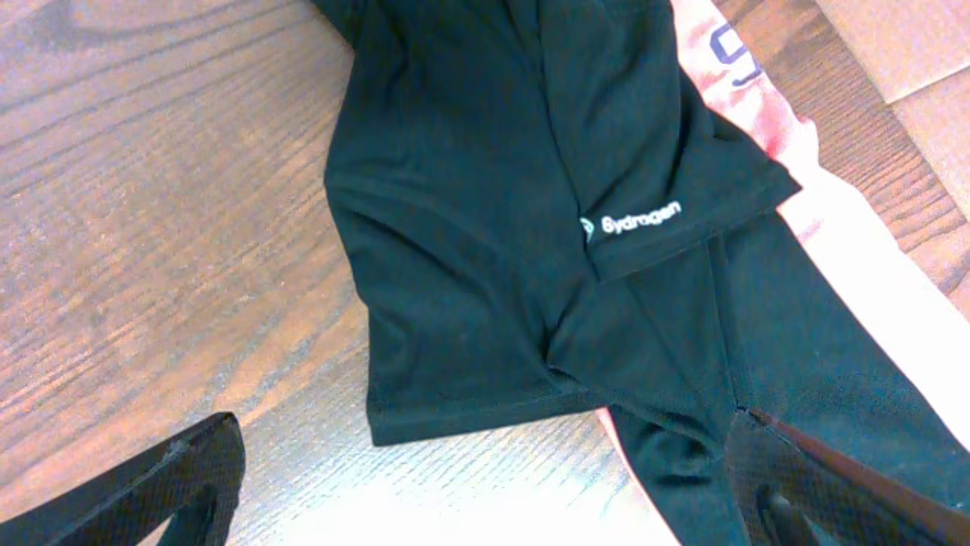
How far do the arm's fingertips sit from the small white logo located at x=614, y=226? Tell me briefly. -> Estimated at 23.1 cm.
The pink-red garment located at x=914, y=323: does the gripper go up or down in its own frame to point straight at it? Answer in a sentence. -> Shift down.
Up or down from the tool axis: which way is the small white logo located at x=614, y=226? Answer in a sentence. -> Move down.
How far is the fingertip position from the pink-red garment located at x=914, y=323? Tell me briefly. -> 38.1 cm, roughly.
